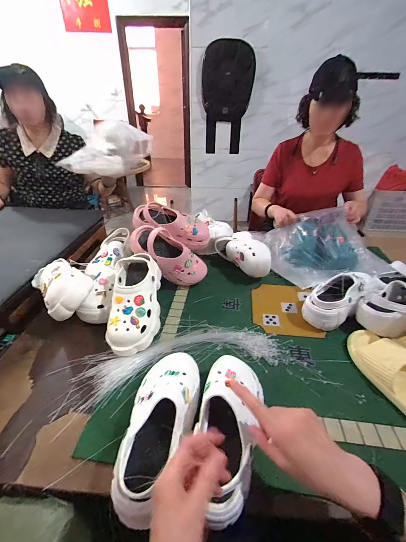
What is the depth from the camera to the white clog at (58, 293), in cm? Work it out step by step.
Edge pixels: (82, 271), (48, 314)
Physical size parallel to the image plane ~ 14.3 cm
Size in pixels = sqrt((82 - 48)**2 + (314 - 271)**2) = 55 px
Focal length ~ 250 px
Depth = focal length * physical size / size in pixels = 250 * 14.3 / 55 = 65.0 cm
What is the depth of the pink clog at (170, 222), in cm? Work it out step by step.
Edge pixels: (134, 210), (210, 240)
Physical size parallel to the image plane ~ 27.0 cm
Size in pixels = sqrt((210 - 134)**2 + (240 - 210)**2) = 82 px
Depth = focal length * physical size / size in pixels = 250 * 27.0 / 82 = 82.3 cm
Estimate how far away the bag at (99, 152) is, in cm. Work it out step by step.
Edge pixels: (57, 162), (142, 161)
Physical size parallel to the image plane ~ 33.9 cm
Size in pixels = sqrt((142 - 57)**2 + (162 - 161)**2) = 85 px
Depth = focal length * physical size / size in pixels = 250 * 33.9 / 85 = 99.7 cm
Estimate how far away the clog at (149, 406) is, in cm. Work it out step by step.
Edge pixels: (183, 352), (127, 527)
Physical size parallel to the image plane ~ 31.4 cm
Size in pixels = sqrt((183 - 127)**2 + (527 - 352)**2) = 184 px
Depth = focal length * physical size / size in pixels = 250 * 31.4 / 184 = 42.7 cm
